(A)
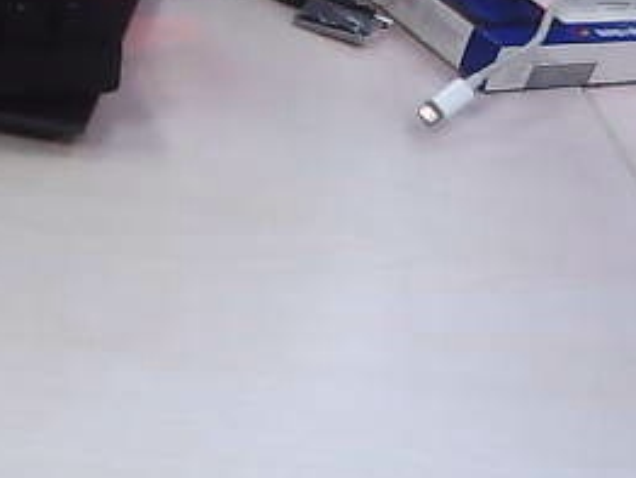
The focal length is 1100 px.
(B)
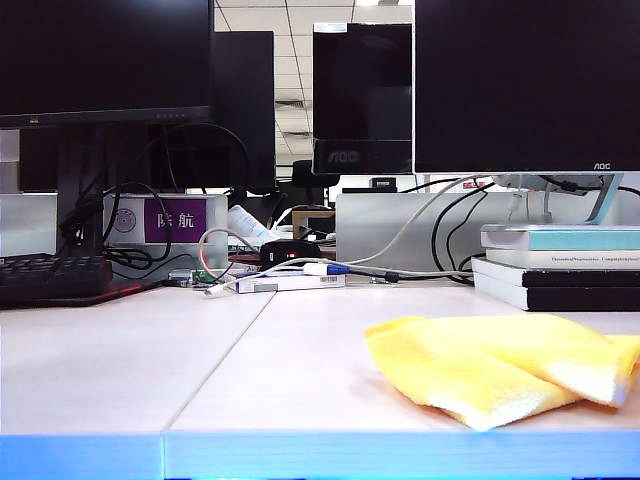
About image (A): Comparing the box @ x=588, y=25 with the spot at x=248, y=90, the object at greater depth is the box @ x=588, y=25.
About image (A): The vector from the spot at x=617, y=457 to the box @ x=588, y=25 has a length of 0.282m.
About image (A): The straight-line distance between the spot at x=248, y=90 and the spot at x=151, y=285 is 0.153m.
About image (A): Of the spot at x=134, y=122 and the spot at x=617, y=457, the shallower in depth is the spot at x=617, y=457.
